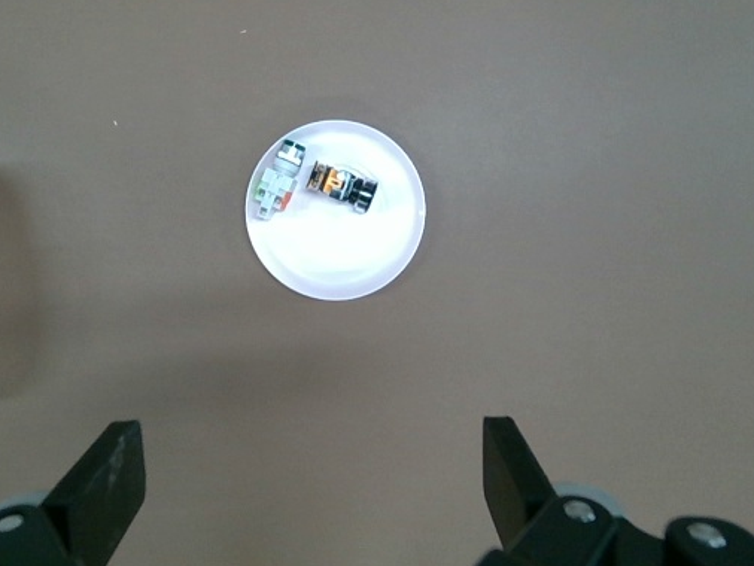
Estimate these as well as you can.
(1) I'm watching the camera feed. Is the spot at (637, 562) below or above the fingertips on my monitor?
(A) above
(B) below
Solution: B
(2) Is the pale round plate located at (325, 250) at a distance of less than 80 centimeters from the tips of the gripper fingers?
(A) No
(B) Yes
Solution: B
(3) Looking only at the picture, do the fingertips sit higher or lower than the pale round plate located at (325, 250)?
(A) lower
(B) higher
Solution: A
